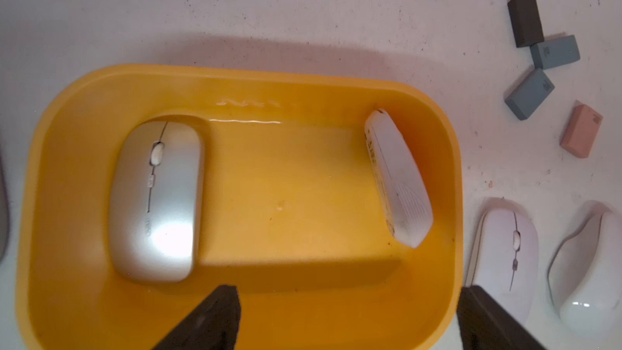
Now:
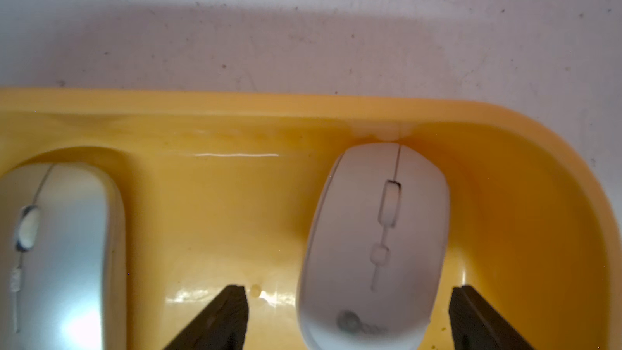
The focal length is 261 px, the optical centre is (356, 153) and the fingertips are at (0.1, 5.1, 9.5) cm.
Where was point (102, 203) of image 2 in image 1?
[197, 145]
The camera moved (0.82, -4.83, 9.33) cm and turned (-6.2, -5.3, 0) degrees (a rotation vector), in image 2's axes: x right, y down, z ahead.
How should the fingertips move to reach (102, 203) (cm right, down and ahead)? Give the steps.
Same point in image 1: (197, 145)
Lens distortion: small
With the camera's turn undone = (197, 145) rotated by (6.2, 5.3, 0) degrees = (227, 118)
Shift in x = 227 - 102 = 125 px
Pixels from centre = 227 - 356 = -129 px
Depth = (focal length × move right - pixels from centre × move ahead) / shift = (261 × 0.82 - (-129) × 9.33) / 125 = (214.02 - (-1203.57)) / 125 = 1417.59 / 125 = 11.3 cm
Right of the camera ≈ -11.0 cm
Down from the camera ≈ 2.0 cm
From the fingertips = (right, down, depth) - fingertips = (-11.0, 2.0, 11.3) - (0.1, 5.1, 9.5) = (-11.1, -3.1, 1.8) cm
Between the fingers? no
